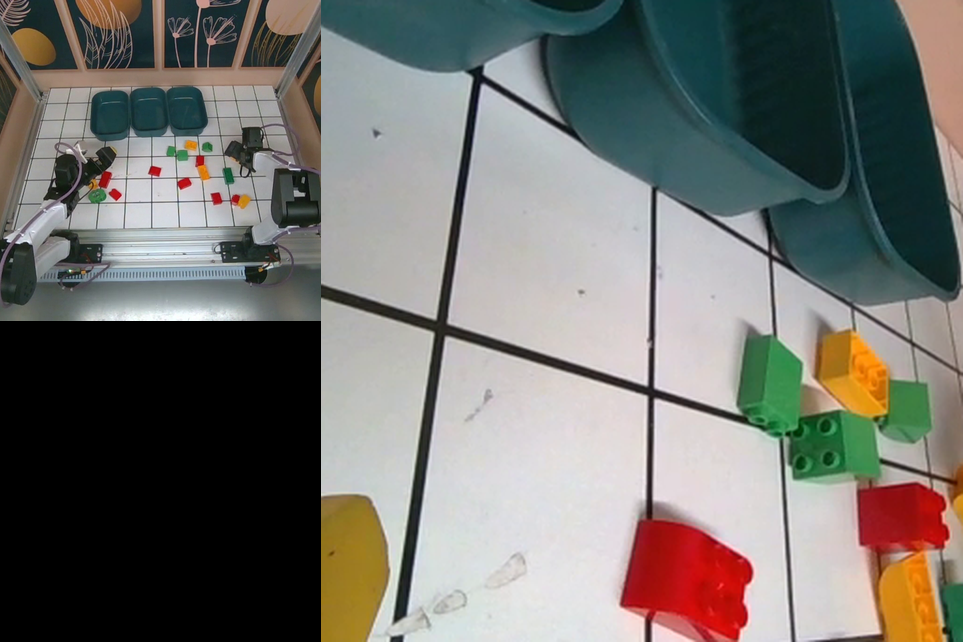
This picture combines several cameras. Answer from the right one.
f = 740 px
### The rounded red brick near (688, 579) is the target. How far do I shift sideways and vertically to align?
A: 0.020 meters to the left, 0.150 meters down
B: 0.020 meters to the left, 0.150 meters up
A: 0.020 meters to the left, 0.150 meters down

### Measured only along the gripper's pointing direction, how far away from the fingertips is the rounded red brick near (688, 579)?
A: 0.250 meters
B: 0.058 meters
C: 0.121 meters
C: 0.121 meters

